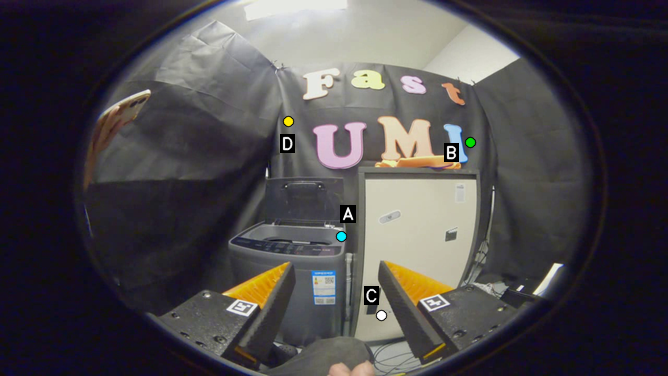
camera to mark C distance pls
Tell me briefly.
Along the camera's viewing axis, mark C is 0.421 metres out.
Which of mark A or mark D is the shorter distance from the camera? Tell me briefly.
Of mark A and mark D, nearest the camera position is mark A.
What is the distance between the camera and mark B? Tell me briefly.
Relative to the camera, mark B sits at a depth of 0.848 metres.
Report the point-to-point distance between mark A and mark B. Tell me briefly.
Mark A and mark B sit about 1.092 metres from each other.
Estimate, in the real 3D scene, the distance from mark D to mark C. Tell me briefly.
As the crow flies, mark D to mark C is 1.153 metres.
